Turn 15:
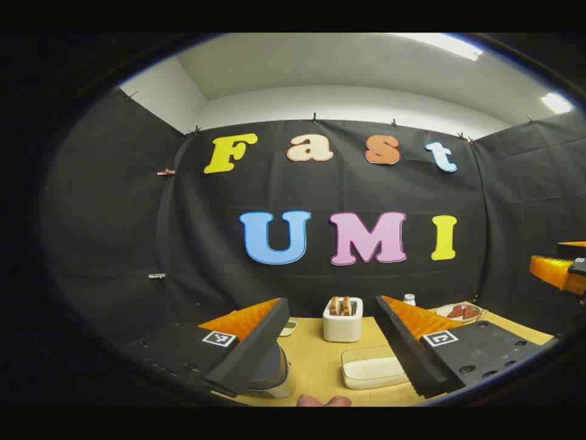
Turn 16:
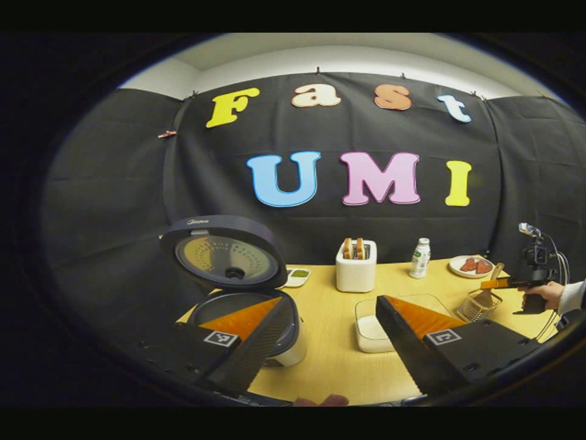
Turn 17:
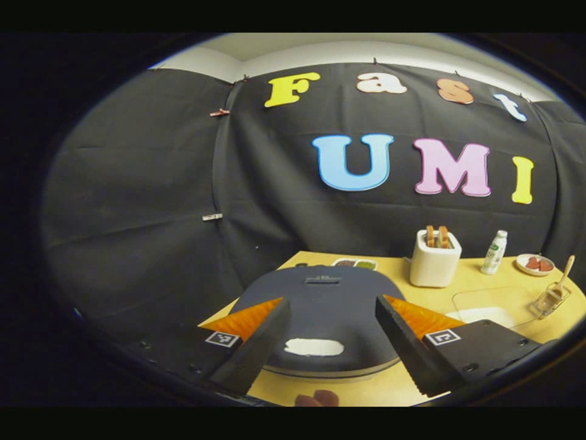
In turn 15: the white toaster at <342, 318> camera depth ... 0.54 metres.
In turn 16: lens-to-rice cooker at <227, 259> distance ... 0.38 metres.
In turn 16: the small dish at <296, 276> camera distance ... 0.78 metres.
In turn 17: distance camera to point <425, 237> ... 0.51 metres.
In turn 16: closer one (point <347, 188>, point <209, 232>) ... Point <209, 232>.
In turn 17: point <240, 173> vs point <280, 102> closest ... Point <280, 102>.
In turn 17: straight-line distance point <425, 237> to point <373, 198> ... 0.30 metres.
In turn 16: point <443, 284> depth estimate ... 0.50 metres.
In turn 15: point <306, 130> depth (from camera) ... 0.93 metres.
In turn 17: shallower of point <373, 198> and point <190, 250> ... Point <373, 198>.
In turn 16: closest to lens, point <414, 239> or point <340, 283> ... Point <340, 283>.
